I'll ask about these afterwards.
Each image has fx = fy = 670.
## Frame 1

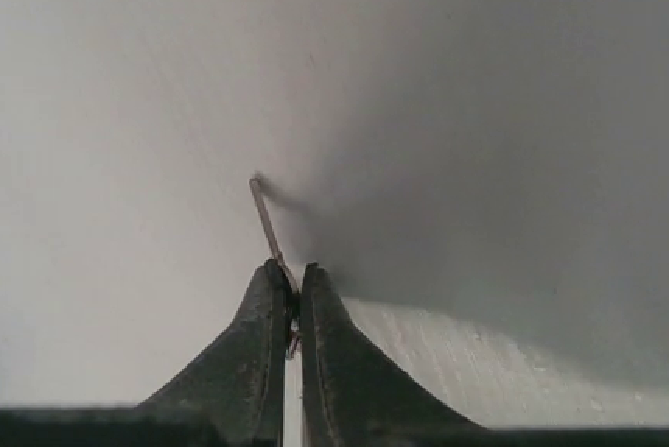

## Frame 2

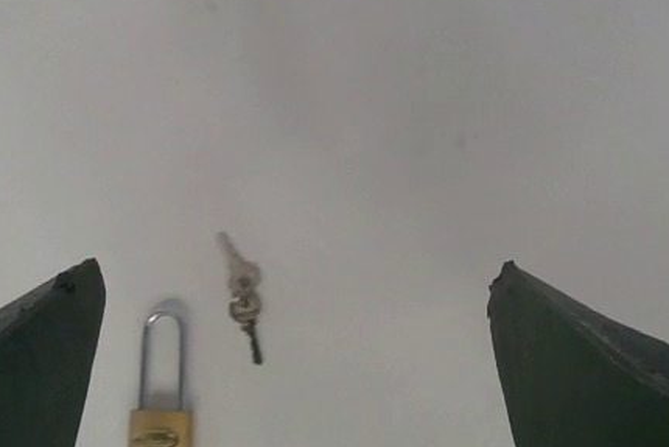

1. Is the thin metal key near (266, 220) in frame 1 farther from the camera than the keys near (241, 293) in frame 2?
No
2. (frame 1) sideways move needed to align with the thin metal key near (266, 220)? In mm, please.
7 mm left
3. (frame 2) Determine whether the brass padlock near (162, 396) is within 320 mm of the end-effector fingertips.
Yes
